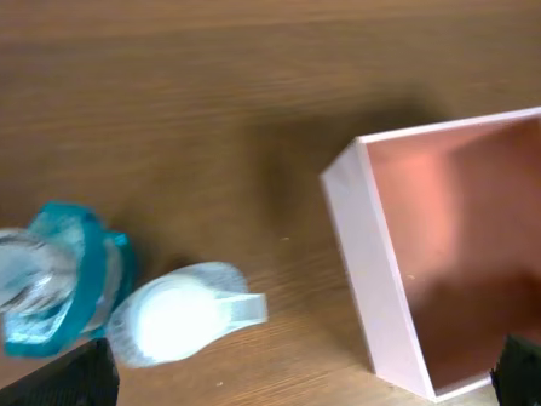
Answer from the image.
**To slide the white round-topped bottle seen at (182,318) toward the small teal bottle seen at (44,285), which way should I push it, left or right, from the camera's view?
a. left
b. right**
a

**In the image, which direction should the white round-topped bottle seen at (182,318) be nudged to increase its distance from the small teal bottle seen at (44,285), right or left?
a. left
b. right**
b

